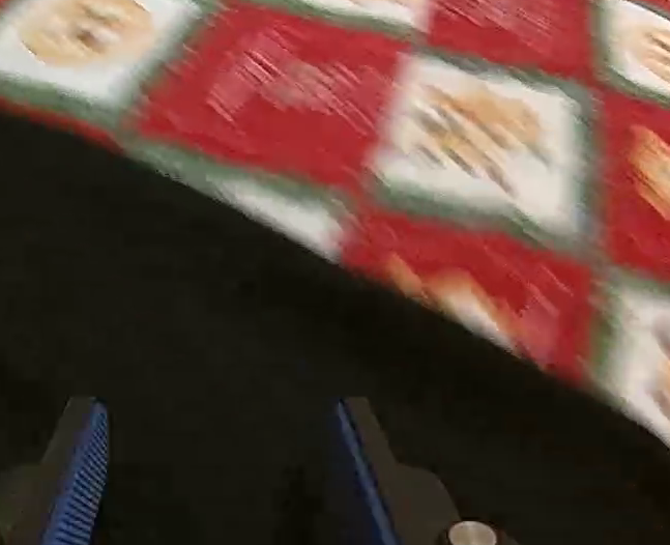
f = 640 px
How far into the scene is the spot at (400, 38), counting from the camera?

27.0 cm.

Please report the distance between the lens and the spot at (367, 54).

26.0 cm.

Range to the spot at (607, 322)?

18.9 cm.

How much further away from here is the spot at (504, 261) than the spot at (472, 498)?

6.0 cm.

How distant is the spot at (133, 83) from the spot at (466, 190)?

13.3 cm.

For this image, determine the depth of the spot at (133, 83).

23.1 cm.

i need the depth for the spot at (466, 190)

22.2 cm.

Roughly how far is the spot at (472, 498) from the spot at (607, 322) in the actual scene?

7.9 cm.

